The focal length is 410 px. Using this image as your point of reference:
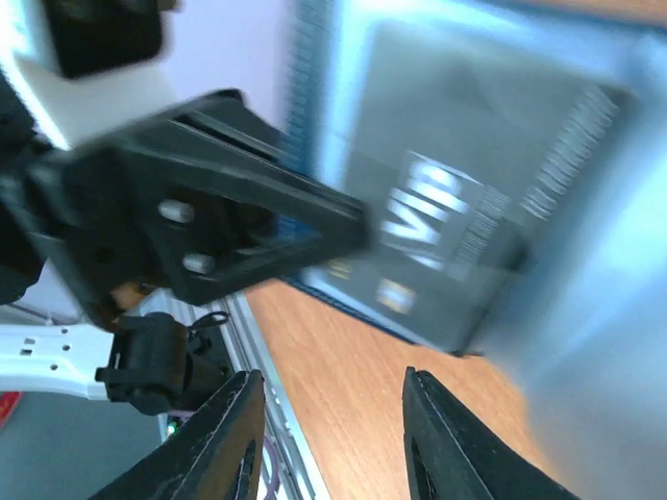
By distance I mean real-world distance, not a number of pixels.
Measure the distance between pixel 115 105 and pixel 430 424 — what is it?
14.1 cm

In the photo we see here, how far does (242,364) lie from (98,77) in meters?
0.417

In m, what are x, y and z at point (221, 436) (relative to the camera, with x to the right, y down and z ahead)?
(-0.018, 0.031, 0.065)

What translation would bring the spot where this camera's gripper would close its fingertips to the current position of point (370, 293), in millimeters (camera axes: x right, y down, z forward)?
(12, -20, 31)

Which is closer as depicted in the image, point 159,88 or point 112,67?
point 112,67

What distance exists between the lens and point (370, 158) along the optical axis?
0.103 meters

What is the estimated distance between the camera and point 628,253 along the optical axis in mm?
97

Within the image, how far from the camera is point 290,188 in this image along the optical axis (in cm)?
11.2

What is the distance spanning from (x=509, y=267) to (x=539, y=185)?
23 mm

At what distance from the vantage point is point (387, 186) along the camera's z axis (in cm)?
10.4

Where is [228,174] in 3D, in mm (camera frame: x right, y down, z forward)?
(-29, -21, 116)

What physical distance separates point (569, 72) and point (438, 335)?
0.253 feet

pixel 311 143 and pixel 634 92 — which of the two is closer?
pixel 634 92

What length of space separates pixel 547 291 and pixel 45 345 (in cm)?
40.5

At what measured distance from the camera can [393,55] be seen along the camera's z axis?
8.7cm

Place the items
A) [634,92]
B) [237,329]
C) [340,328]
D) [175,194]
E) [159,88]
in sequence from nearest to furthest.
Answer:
1. [634,92]
2. [175,194]
3. [159,88]
4. [340,328]
5. [237,329]

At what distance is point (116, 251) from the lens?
0.463 ft

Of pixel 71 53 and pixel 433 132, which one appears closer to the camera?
pixel 433 132

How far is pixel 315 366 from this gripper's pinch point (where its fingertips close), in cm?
36.9

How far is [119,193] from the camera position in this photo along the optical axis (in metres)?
0.133

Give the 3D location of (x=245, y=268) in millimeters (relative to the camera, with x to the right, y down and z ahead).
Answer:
(-28, 7, 135)

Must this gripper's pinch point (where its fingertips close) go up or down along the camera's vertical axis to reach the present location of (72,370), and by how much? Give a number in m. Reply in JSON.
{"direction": "down", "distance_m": 0.074}

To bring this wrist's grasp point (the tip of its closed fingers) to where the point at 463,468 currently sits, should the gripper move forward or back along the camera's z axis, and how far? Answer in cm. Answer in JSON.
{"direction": "back", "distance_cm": 3.6}

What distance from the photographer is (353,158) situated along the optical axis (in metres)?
0.105

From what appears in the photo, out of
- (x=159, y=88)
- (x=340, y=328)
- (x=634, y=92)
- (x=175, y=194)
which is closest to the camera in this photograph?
(x=634, y=92)

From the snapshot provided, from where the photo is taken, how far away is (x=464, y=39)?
0.080 meters
